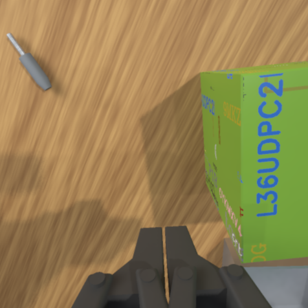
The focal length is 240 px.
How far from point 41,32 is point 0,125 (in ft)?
0.277

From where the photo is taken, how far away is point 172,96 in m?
0.196

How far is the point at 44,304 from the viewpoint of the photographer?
27.2cm

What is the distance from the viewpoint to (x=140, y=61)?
0.613 ft

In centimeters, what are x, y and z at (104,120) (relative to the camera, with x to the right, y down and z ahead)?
(-4.2, -2.8, 20.3)

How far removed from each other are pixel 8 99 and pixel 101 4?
0.347 ft

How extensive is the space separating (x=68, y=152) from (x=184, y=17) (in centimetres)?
14.5

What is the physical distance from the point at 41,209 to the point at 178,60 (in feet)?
0.604

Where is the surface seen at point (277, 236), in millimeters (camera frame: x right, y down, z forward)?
(64, 42, 123)

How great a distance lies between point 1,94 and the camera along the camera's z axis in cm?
19.7

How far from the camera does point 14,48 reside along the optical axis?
185mm

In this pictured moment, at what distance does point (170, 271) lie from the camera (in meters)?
0.078

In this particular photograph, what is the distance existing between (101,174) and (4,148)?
86mm

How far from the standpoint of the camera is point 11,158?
0.215m

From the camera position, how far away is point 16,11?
17.7 cm

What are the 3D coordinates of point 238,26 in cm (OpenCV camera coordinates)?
(6.4, -9.7, 17.8)

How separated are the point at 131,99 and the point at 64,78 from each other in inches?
2.18

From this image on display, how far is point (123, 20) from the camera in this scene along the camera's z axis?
6.99 inches
